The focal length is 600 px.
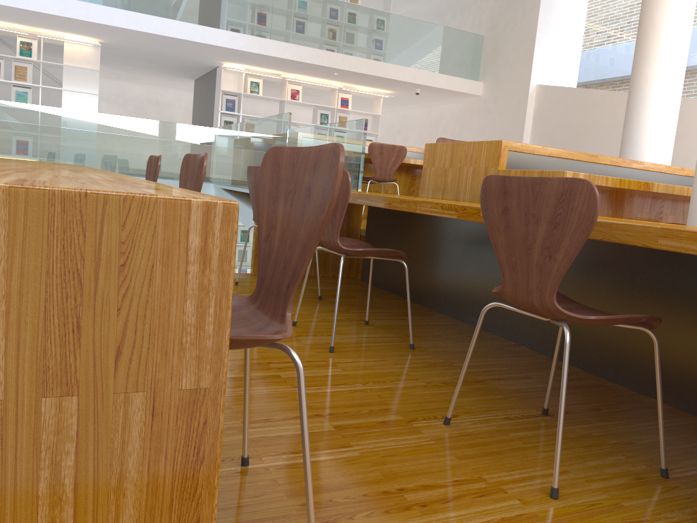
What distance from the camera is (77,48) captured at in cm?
845

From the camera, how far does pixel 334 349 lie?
7.70ft

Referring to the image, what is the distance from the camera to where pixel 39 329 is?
431mm

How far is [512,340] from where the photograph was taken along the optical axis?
2.75m

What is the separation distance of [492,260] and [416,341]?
61 centimetres

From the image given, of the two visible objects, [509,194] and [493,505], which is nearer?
[493,505]

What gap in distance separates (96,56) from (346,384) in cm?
823

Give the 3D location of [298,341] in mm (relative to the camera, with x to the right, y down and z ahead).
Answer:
(-199, 319, 2407)

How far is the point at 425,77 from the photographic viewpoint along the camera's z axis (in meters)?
9.52

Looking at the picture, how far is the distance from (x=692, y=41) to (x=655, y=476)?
7.20 m

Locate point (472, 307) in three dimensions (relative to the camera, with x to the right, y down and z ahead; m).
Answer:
(0.62, 0.23, 3.02)

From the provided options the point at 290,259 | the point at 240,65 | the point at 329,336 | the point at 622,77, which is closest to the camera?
the point at 290,259

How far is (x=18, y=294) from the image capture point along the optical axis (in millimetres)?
421

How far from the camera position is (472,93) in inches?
391

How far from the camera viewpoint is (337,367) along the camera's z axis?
211cm

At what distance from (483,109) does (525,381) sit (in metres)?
8.48

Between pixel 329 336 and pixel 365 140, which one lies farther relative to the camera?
pixel 365 140

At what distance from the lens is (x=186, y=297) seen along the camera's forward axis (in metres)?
0.47

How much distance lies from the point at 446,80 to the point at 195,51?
3.92 meters

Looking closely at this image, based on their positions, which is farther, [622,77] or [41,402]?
[622,77]

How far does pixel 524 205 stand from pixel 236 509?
2.99 feet

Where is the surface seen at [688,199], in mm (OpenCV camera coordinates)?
(2026, -371, 3597)

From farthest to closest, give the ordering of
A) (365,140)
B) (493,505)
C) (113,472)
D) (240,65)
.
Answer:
(240,65) → (365,140) → (493,505) → (113,472)
